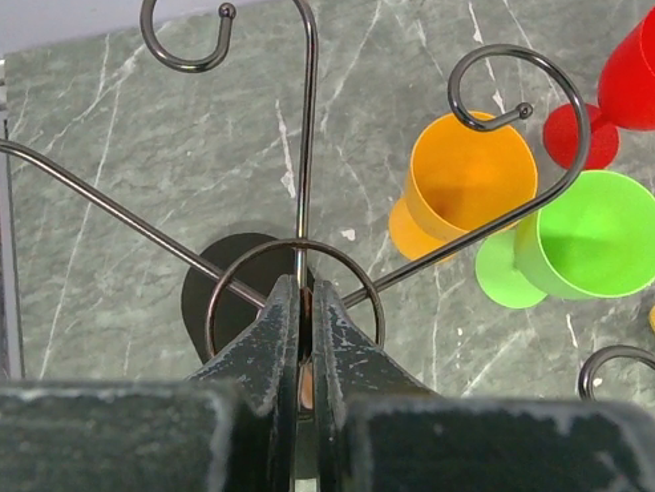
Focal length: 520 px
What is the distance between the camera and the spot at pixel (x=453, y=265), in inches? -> 19.5 in from the camera.
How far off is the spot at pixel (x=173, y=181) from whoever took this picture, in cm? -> About 51.0 cm.
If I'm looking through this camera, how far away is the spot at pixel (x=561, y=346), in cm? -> Approximately 48.1 cm.
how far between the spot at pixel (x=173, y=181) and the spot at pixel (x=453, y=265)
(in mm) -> Looks like 284 mm.
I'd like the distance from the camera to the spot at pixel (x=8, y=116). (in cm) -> That's 52.3 cm.
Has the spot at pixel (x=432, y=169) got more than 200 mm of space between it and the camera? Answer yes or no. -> yes
